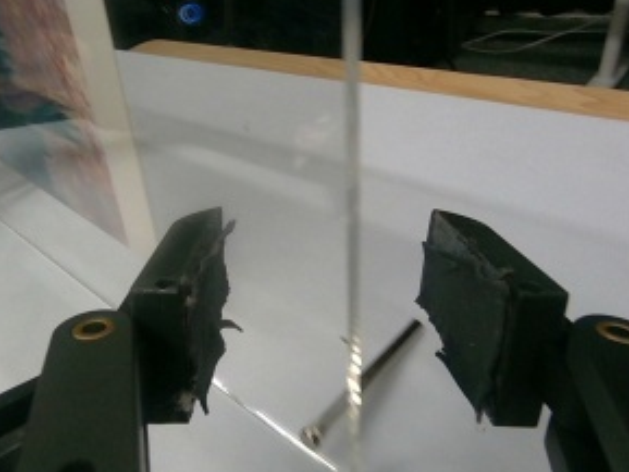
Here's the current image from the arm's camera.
the point at <599, 266> depth value ... 21.7cm
the point at <599, 266>–the point at <534, 453> distance ... 9.5cm
sensor-to-point at <268, 440> distance ... 17.9cm
the point at <519, 48> depth from viewpoint ... 180.9cm
the point at <623, 272> distance from viewpoint ... 21.3cm
the point at <79, 288> camera distance ... 25.8cm
camera range to the point at <547, 362> ... 7.4cm
the point at <534, 453> observed depth ... 16.4cm
